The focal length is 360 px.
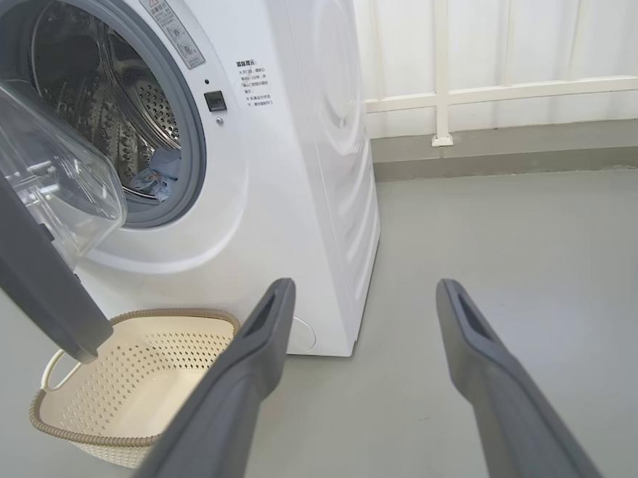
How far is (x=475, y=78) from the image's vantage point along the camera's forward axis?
1.065 meters

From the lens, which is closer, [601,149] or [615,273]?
[615,273]

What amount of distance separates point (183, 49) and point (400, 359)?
54.2 centimetres

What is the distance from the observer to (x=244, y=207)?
472mm

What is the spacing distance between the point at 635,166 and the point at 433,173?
59.6 cm

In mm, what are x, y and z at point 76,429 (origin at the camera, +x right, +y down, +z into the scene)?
(-373, 295, 573)

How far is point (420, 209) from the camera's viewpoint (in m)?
1.012

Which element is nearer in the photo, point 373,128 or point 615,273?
point 615,273

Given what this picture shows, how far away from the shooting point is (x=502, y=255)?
0.762 metres

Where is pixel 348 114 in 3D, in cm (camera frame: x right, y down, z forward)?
(5.1, -21.3, 59.9)

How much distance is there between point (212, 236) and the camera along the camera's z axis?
0.536 meters

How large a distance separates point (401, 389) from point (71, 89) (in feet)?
2.453

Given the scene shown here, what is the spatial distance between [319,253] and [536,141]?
962 millimetres

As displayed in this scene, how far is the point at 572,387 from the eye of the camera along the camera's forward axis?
48.1 cm

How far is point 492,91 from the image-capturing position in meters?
1.024

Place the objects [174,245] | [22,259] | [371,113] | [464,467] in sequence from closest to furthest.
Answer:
1. [22,259]
2. [464,467]
3. [174,245]
4. [371,113]

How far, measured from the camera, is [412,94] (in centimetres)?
110.1

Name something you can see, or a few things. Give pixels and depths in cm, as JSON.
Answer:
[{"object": "white railing", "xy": [579, 86], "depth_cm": 96.5}]
